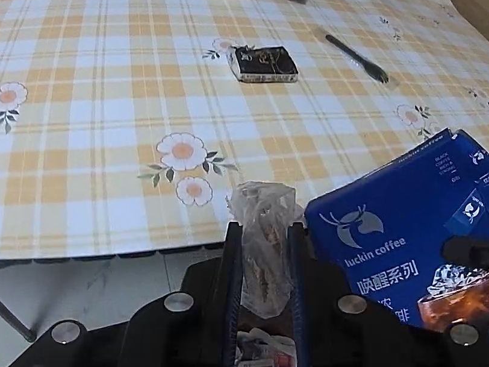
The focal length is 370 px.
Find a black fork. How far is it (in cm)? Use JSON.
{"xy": [357, 57], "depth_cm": 46.9}
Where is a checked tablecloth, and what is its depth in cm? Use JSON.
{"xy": [55, 75], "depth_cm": 31.1}
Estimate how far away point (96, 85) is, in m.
0.315
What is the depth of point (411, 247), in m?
0.224
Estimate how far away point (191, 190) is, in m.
0.269
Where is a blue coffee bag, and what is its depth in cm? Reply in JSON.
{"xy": [391, 255], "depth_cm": 23.0}
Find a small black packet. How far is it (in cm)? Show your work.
Pixel: (262, 62)
Edge pixels: (229, 64), (295, 64)
Span in the image = 295 - 229 = 66 px
Actual span ~ 7.0 cm
Distance = focal length * actual span / span in the image = 370 * 7.0 / 66 = 39.2 cm
